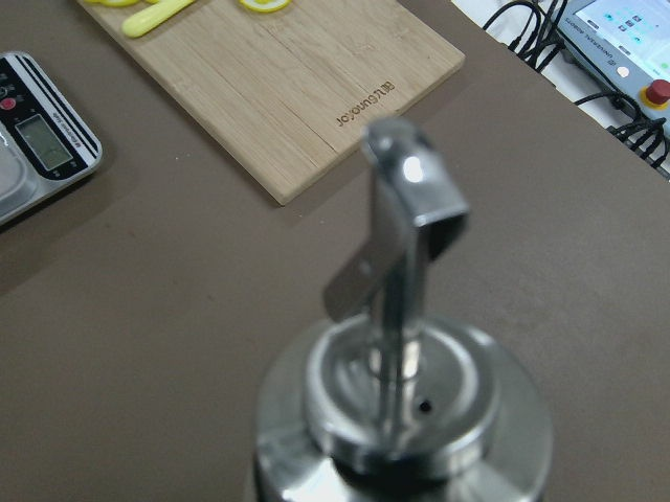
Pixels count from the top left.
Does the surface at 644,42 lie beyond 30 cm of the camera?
Yes.
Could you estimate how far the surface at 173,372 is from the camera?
Seen from the camera, the surface at 173,372 lies at a depth of 34.7 cm.
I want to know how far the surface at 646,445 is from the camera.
The image puts the surface at 646,445 at a depth of 35.8 cm.
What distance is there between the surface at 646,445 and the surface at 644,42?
The segment joining the surface at 646,445 and the surface at 644,42 has a length of 52.8 cm.
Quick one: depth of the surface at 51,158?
Along the camera's viewing axis, the surface at 51,158 is 38.1 cm out.
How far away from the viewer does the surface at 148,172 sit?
Measured from the camera, the surface at 148,172 is 40.8 cm away.
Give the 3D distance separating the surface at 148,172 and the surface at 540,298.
distance from the surface at 148,172 to the surface at 540,298 is roughly 34.3 cm
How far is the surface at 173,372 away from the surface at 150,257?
In the real scene, the surface at 173,372 and the surface at 150,257 are separated by 9.3 cm, point to point.
